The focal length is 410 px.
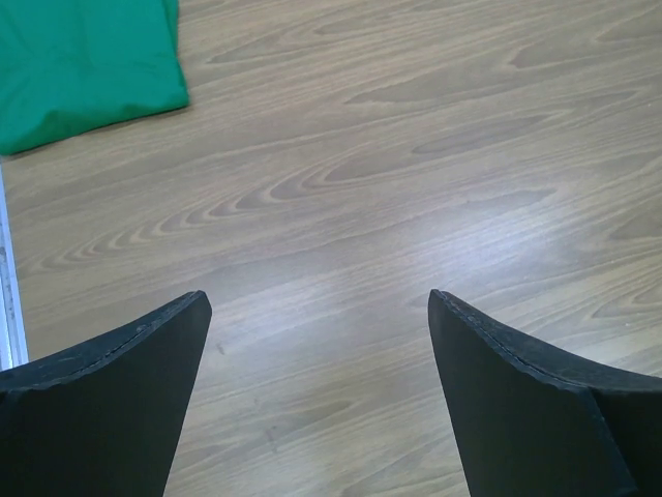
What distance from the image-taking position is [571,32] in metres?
0.453

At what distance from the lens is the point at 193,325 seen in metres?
0.135

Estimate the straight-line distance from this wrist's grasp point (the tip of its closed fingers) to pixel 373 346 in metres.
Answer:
0.241

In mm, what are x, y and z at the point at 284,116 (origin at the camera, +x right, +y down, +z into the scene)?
(-51, -144, 423)

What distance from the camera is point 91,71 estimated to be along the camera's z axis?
40.0cm

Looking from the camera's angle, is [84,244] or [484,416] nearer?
[484,416]

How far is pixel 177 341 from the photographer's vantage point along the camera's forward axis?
0.395 ft

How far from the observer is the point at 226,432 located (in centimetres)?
35.9

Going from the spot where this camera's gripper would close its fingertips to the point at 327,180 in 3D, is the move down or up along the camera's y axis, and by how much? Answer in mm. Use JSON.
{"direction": "up", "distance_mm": 90}

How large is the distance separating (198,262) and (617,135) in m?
0.456

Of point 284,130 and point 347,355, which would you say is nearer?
point 347,355

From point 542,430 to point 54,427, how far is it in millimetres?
84

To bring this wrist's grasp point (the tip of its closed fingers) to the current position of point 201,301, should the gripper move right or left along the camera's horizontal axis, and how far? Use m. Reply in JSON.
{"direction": "left", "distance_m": 0.041}

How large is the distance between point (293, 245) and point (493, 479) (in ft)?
1.044

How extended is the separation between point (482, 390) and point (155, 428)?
0.084 metres

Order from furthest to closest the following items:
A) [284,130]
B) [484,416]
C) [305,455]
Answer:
[284,130], [305,455], [484,416]

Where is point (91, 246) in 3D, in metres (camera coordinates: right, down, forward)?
(-0.236, -0.007, 0.391)

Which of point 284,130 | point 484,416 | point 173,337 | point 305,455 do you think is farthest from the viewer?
point 284,130

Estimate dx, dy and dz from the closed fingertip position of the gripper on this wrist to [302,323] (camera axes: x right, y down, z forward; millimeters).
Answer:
(-24, 48, 230)

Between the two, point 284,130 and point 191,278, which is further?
point 284,130

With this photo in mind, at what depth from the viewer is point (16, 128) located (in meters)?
0.388

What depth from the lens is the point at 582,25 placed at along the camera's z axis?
17.93 inches

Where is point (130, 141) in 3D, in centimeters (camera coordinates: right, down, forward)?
(-20.9, -11.6, 41.4)

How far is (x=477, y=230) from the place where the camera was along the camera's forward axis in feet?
1.319

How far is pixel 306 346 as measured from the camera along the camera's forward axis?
37.5 cm

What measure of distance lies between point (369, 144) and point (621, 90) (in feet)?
0.940
